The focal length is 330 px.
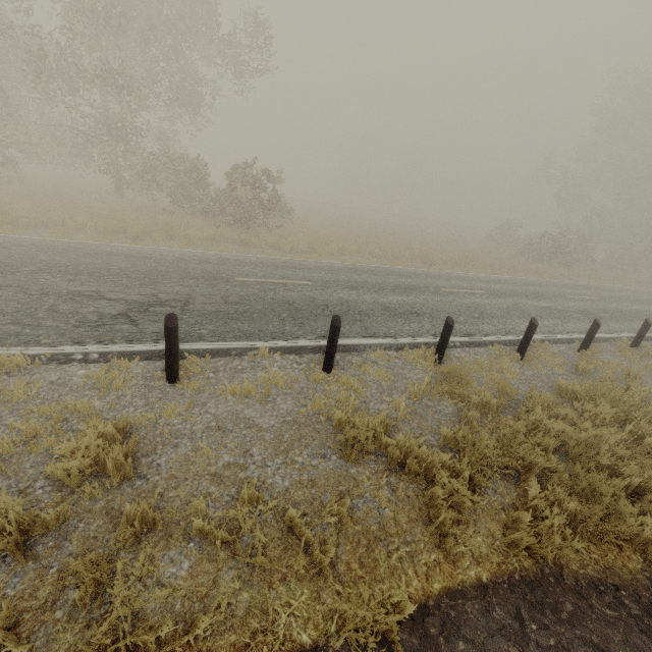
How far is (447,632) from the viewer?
280 cm

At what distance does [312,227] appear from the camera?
23016mm

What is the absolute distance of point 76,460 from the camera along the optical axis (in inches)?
119

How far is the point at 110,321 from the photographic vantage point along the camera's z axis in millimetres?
5875

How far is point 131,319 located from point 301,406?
370cm

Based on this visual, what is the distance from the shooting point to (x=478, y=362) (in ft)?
23.6

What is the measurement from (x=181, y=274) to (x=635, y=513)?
9687 millimetres

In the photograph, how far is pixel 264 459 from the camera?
388 centimetres

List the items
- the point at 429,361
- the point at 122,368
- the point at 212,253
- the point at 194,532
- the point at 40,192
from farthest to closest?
the point at 40,192 > the point at 212,253 > the point at 429,361 > the point at 122,368 > the point at 194,532

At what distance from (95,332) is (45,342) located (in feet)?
2.16

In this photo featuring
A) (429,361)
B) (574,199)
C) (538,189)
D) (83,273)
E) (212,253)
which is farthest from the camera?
(538,189)

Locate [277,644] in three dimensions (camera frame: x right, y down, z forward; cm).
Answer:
(-37, 246, 252)

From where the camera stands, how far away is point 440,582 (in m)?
3.13

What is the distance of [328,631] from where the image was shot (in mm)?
2648

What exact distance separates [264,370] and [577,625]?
4725mm

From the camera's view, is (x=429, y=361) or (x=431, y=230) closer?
(x=429, y=361)

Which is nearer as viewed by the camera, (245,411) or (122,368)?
(245,411)

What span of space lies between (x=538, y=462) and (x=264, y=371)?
4.17 meters

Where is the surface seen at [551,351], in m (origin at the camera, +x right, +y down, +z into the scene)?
(6.08, 0.70, 8.79)

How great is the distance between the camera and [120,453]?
3229 mm

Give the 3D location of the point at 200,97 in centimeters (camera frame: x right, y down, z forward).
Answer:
(-717, -1303, 1858)

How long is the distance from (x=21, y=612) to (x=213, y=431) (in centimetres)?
209

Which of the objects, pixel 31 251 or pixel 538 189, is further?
pixel 538 189
